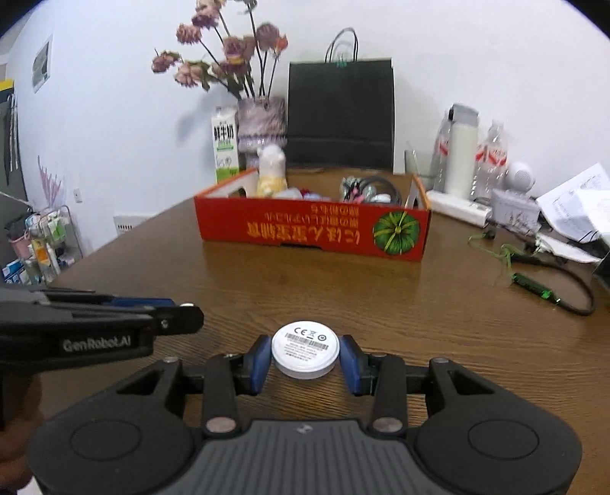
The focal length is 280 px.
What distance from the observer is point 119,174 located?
3.315 ft

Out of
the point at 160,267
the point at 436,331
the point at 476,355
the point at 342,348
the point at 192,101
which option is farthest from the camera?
the point at 192,101

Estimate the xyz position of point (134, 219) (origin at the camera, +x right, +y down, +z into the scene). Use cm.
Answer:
(-78.0, -25.1, 110.2)

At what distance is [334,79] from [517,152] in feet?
1.63

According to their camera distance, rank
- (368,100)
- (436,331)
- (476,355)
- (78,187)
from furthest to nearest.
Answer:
(78,187), (368,100), (436,331), (476,355)

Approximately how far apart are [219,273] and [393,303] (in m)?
0.20

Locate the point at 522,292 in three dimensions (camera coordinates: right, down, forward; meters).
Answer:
(0.268, 0.022, 0.276)

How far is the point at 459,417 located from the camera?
5.4 cm

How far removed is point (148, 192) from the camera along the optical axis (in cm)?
100.4

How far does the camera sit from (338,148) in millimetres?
609

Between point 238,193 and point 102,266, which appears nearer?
point 102,266

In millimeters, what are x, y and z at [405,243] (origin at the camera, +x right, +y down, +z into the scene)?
(122, -37, 334)

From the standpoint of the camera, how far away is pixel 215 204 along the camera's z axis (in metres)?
0.38

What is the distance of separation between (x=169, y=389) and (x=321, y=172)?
0.53m

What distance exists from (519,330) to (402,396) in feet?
0.80

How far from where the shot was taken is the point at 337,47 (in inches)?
21.89

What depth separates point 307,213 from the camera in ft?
1.14

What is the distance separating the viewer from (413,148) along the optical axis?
0.64 meters

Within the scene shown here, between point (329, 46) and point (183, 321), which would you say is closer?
point (183, 321)

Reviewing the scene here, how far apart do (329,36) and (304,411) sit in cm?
80.5

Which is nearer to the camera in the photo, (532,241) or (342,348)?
(342,348)

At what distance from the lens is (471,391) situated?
0.07 m

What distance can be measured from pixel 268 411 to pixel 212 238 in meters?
0.30
